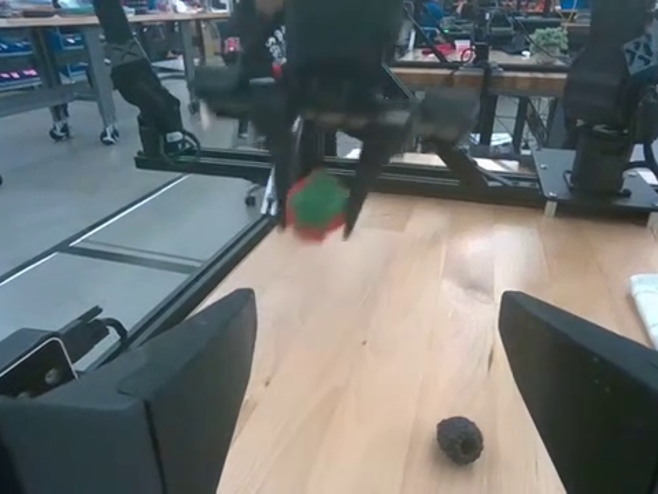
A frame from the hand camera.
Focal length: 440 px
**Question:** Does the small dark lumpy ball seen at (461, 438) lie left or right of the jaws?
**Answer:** right

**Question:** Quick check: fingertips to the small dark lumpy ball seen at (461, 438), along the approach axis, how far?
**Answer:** about 8.3 centimetres

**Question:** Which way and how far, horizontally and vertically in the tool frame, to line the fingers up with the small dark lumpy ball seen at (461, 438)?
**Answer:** 5.4 centimetres right; 12.0 centimetres down

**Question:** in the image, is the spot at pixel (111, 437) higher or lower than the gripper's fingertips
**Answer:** lower

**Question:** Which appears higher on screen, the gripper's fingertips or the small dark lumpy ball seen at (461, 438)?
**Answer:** the gripper's fingertips

